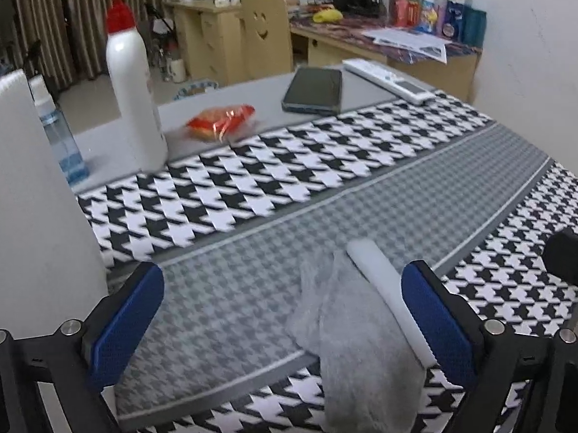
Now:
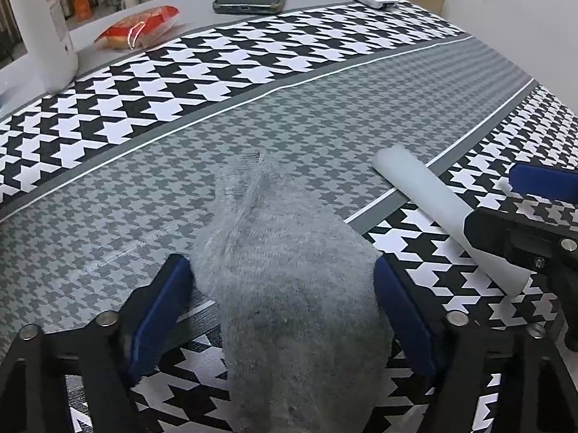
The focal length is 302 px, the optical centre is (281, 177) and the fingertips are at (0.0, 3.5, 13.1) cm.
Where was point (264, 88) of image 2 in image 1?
[335, 191]
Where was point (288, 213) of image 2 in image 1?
[355, 294]
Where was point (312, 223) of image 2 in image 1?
[371, 300]
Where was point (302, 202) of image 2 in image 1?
[363, 287]
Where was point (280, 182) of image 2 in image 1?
[348, 274]
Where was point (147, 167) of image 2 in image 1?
[254, 252]
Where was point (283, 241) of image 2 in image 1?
[354, 312]
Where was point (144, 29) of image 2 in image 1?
[229, 127]
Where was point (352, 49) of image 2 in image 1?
[400, 151]
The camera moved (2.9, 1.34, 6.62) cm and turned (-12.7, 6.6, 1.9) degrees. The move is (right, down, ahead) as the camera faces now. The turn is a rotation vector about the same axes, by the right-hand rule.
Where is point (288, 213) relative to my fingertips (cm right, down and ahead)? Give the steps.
In image 1: (355, 294)
Lens distortion: too large to triangulate
Estimated depth ≈ 12.8 cm
Right of the camera = (x - centre x) * depth / focal length = (288 - 281) * 12.8 / 302 = 0.3 cm
Down from the camera = (y - centre y) * depth / focal length = (213 - 177) * 12.8 / 302 = 1.5 cm
From the fingertips = (right, down, depth) - fingertips = (0.3, 1.5, 12.8) - (0.0, 3.5, 13.1) = (0.3, -2.0, -0.3) cm
Between the fingers? no
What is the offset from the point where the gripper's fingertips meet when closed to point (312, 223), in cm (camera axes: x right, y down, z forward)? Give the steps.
In image 1: (371, 300)
Lens distortion: too large to triangulate
Estimated depth ≈ 12.5 cm
Right of the camera = (x - centre x) * depth / focal length = (312 - 281) * 12.5 / 302 = 1.3 cm
Down from the camera = (y - centre y) * depth / focal length = (223 - 177) * 12.5 / 302 = 1.9 cm
From the fingertips = (right, down, depth) - fingertips = (1.3, 1.9, 12.5) - (0.0, 3.5, 13.1) = (1.3, -1.6, -0.6) cm
Between the fingers? maybe
